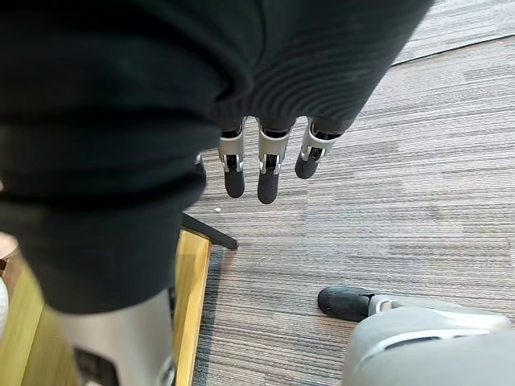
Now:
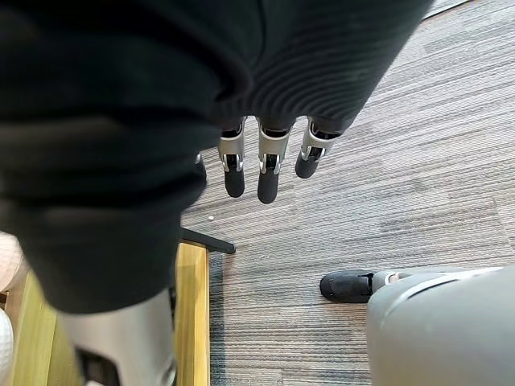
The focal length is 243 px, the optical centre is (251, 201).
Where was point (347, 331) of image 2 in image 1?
[337, 347]
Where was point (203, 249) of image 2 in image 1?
[206, 241]
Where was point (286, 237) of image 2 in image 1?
[290, 242]
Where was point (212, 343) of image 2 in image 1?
[200, 336]
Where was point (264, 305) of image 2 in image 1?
[258, 307]
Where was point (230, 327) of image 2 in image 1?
[220, 323]
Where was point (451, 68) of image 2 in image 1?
[488, 100]
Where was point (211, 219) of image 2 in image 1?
[217, 211]
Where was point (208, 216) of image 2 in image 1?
[215, 208]
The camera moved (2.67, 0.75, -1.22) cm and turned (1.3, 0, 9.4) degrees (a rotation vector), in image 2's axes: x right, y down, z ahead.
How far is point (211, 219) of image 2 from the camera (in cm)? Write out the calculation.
Same point in image 1: (217, 211)
Lens distortion: small
With the camera's turn undone = (217, 211) rotated by (-1.3, 0, -9.4) degrees = (219, 222)
Shift in x = 219 - 211 = 8 px, too small to triangulate
Depth ~ 72.0 cm
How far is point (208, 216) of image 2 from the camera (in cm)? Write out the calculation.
Same point in image 1: (215, 208)
Lens distortion: small
With the camera's turn undone = (215, 208) rotated by (-1.3, 0, -9.4) degrees = (217, 219)
Shift in x = 217 - 208 = 9 px, too small to triangulate
Depth ~ 72.7 cm
